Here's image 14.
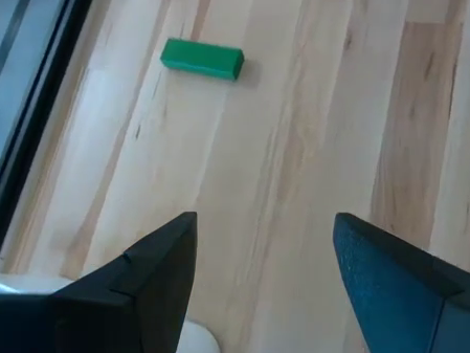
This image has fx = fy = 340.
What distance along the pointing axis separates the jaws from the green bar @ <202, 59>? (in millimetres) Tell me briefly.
About 224 mm along the axis.
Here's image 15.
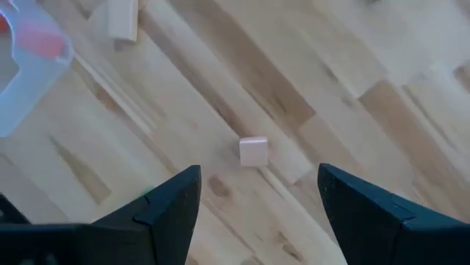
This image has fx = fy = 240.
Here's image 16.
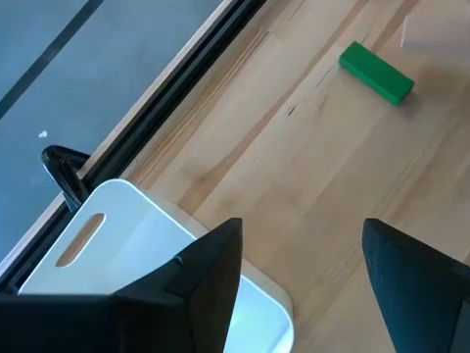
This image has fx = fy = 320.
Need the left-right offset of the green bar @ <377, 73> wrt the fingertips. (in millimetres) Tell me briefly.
That's 85 mm right.
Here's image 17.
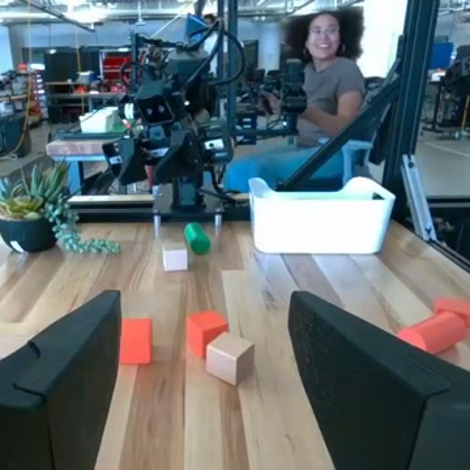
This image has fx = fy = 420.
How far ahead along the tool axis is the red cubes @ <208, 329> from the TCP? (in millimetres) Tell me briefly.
That'd be 240 mm.
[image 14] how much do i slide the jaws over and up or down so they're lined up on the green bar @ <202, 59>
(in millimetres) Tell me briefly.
The offset is 45 mm left and 46 mm up.
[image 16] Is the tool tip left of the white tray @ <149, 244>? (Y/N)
N.
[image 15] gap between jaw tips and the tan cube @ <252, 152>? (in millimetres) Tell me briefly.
158 mm, roughly.
